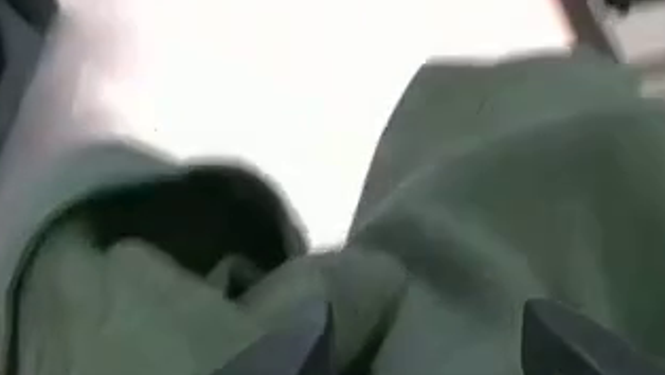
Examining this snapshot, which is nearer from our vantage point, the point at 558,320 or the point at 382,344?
the point at 558,320

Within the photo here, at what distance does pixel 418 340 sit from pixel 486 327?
0.89 inches

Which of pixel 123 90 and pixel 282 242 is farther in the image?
pixel 123 90

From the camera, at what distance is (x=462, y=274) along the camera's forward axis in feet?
0.751

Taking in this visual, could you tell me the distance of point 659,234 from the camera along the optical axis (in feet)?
0.750

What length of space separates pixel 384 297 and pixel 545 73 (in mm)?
174

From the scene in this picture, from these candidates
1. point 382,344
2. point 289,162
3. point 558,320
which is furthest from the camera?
point 289,162

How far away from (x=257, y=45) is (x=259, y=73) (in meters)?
0.028

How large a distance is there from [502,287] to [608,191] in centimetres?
5.7

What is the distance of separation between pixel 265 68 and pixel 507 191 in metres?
0.229

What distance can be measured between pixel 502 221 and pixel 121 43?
331 mm

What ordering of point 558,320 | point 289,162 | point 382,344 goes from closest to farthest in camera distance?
point 558,320 → point 382,344 → point 289,162

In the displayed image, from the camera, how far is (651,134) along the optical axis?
24.5 cm

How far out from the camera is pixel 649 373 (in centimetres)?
7.5

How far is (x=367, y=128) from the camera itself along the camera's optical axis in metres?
0.393

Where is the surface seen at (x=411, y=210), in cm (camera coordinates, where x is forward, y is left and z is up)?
(25.1, -2.9, -0.9)

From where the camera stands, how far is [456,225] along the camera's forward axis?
0.244m

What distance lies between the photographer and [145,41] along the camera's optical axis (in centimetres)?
48.0

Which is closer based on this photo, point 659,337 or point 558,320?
point 558,320

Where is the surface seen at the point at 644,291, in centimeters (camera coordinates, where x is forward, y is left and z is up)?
(22.3, -10.5, -3.5)

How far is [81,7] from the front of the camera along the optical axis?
1.703 feet

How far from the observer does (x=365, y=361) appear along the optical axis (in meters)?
0.211

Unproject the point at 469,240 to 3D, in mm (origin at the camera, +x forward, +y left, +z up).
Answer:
(238, -48, -19)
